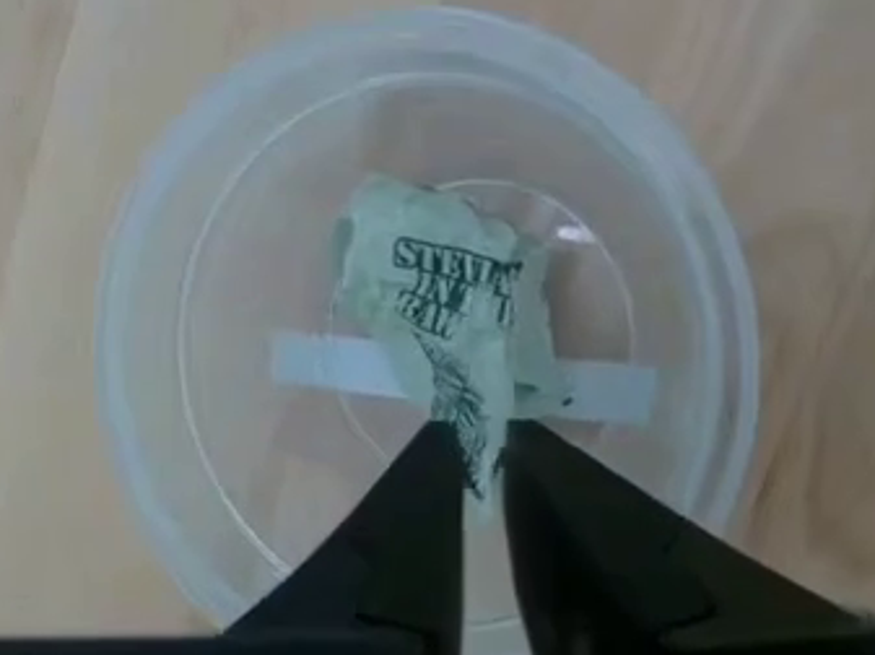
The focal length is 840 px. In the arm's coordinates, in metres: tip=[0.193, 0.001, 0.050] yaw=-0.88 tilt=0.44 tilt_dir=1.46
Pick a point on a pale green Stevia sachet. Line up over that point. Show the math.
Pale green Stevia sachet: at (442, 292)
Spot straight below the gripper: (539, 389)
Error right in the image ≈ -0.017 m
Error up in the image ≈ 0.018 m
Image right, in the arm's axes = (cos(yaw), sin(yaw)) = (cos(-0.88), sin(-0.88)) = (0.637, -0.771)
Image up, in the arm's axes = (-sin(yaw), cos(yaw)) = (0.771, 0.637)
Move = error right * image right + error up * image up = -0.017 * (0.637, -0.771) + 0.018 * (0.771, 0.637) = (0.003, 0.025) m
Target = tip + move = (0.193, 0.001) + (0.003, 0.025) = (0.196, 0.026) m
Distance to move = sqrt(0.003^2 + 0.025^2) = 0.025 m
Lined up already (within 0.02 m)? 0.025 >= 0.02, so no
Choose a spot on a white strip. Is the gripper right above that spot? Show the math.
White strip: at (598, 380)
Spot straight below the gripper: (539, 389)
Error right in the image ≈ 0.011 m
Error up in the image ≈ 0.000 m
Image right, in the arm's axes = (cos(yaw), sin(yaw)) = (cos(-0.88), sin(-0.88)) = (0.637, -0.771)
Image up, in the arm's axes = (-sin(yaw), cos(yaw)) = (0.771, 0.637)
Move = error right * image right + error up * image up = 0.011 * (0.637, -0.771) + 0.000 * (0.771, 0.637) = (0.007, -0.008) m
Target = tip + move = (0.193, 0.001) + (0.007, -0.008) = (0.200, -0.007) m
Distance to move = sqrt(0.007^2 + (-0.008)^2) = 0.011 m
Lined up (within 0.02 m)? 0.011 < 0.02, so yes
